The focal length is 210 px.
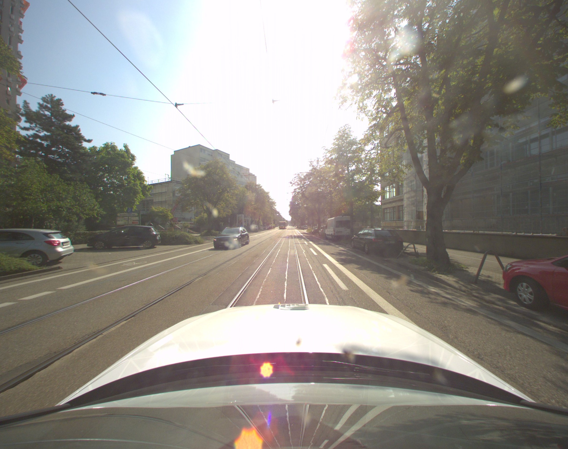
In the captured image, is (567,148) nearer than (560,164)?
Yes

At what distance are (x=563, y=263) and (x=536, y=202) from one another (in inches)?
650

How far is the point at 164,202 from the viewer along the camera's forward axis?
4963cm

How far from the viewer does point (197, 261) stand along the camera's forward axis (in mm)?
9272

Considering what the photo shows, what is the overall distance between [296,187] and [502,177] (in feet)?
91.5

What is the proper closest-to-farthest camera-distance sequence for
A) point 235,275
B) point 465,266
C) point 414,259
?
1. point 235,275
2. point 465,266
3. point 414,259

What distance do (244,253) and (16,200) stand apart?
1365 centimetres

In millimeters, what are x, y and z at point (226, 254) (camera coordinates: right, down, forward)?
(-3213, 1630, 11183)

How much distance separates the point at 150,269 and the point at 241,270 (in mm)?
3399

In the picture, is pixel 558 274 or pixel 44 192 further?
pixel 44 192

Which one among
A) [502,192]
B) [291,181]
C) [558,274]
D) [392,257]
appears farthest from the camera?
[291,181]

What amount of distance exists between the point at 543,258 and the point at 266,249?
11.2 metres

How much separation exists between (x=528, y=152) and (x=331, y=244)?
15029 mm

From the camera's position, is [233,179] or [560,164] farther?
[233,179]

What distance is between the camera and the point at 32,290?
17.5 feet

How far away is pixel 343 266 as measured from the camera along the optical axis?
7652 mm

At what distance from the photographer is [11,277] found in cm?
632

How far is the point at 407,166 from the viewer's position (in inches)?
415

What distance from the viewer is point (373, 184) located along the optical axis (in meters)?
18.3

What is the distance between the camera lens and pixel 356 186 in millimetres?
17442

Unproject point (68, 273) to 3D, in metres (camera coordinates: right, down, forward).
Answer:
(-7.49, 1.68, 7.26)

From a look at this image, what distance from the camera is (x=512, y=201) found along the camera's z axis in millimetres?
17434

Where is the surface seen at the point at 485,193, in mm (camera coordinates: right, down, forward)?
(16950, -2489, 18213)
